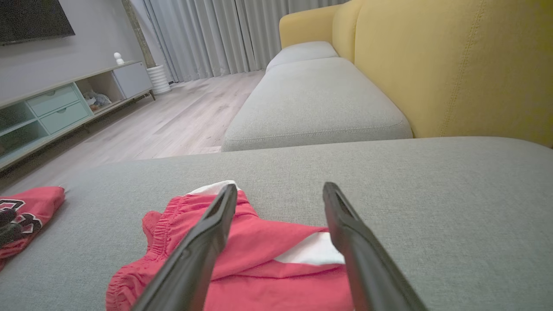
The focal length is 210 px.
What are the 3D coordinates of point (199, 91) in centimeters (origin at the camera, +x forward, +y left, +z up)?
(286.1, 104.1, 110.6)

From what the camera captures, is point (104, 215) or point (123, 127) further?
point (123, 127)

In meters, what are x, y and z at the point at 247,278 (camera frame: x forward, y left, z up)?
(0.201, 0.028, -0.100)

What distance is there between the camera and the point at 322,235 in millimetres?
209

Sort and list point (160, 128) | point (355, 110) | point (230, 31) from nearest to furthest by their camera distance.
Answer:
1. point (355, 110)
2. point (160, 128)
3. point (230, 31)

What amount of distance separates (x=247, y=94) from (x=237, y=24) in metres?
1.65

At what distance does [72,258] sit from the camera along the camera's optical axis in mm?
287

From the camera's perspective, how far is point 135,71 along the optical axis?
2514mm

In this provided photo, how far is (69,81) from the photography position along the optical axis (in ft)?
5.86

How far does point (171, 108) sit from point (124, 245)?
2.46 m

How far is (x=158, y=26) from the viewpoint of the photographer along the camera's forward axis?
329.6cm

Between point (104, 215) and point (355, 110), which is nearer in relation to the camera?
point (104, 215)

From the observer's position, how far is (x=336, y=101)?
2.236 ft

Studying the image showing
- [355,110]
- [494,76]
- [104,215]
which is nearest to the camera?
[104,215]

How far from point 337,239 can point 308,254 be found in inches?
4.98

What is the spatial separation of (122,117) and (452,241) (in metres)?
3.04

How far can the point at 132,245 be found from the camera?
0.29m

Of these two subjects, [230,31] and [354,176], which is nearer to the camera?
[354,176]

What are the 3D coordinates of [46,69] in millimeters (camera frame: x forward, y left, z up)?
(1919, 2205, 1001)

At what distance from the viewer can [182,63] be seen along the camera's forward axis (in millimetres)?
3585

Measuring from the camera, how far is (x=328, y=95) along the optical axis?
0.74 metres

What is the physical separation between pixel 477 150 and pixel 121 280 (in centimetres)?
52.8

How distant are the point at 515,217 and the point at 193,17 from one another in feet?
13.57
